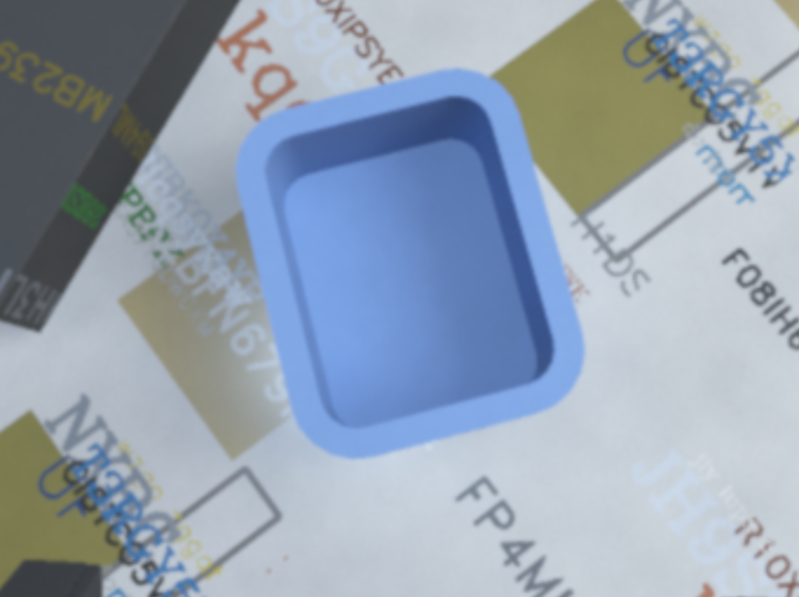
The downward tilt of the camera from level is 81 deg.
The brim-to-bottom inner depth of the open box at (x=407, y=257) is 3.2 centimeters.
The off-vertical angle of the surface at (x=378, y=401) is 90 deg.
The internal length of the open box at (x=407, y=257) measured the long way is 6.7 centimeters.
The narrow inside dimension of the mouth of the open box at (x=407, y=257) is 5.2 centimeters.
